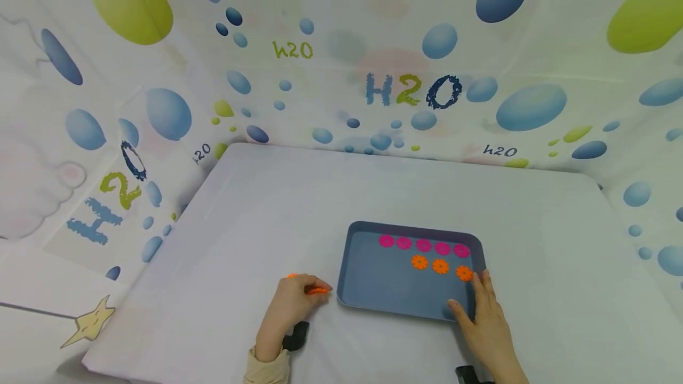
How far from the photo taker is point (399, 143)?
2.263 feet

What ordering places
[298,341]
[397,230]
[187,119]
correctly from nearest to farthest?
1. [298,341]
2. [397,230]
3. [187,119]

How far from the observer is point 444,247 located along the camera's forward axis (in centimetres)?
54.5

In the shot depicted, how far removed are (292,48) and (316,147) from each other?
295 millimetres

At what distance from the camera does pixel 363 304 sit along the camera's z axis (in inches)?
18.45

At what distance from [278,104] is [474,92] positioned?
446 mm

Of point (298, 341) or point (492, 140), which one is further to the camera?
point (492, 140)

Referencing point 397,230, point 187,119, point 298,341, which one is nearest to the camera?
point 298,341

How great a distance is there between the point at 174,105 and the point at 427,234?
645mm

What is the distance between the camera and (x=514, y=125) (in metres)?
0.593

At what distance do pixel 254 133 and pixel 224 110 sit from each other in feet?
0.321

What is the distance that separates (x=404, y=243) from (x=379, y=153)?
30.4 centimetres

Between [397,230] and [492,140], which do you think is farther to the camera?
[492,140]

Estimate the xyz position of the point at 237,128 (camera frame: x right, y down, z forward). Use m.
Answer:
(-0.326, -0.202, 0.745)

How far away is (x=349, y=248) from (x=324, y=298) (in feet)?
0.407

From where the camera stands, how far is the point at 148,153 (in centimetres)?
52.2

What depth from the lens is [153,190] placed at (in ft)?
1.683

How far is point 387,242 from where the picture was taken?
21.67 inches

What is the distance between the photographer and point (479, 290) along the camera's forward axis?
17.03 inches

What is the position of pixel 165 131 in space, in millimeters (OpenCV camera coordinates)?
(-405, -146, 565)

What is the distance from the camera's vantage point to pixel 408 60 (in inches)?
19.40

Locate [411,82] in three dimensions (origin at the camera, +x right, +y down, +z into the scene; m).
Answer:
(0.130, -0.251, 0.534)
